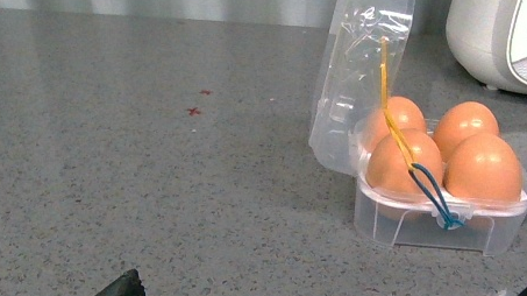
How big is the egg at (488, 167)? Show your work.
Physical size ~ 3.9 cm
Edges: (447, 167), (520, 167)
Size in pixels = 520 - 447 = 73 px
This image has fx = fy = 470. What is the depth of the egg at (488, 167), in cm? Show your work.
Depth = focal length * physical size / size in pixels = 470 * 3.9 / 73 = 25.1 cm
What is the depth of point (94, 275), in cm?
23.8
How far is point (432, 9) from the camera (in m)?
0.70
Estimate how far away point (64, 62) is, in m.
0.52
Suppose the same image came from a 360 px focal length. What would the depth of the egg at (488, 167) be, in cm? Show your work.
Depth = focal length * physical size / size in pixels = 360 * 3.9 / 73 = 19.2 cm
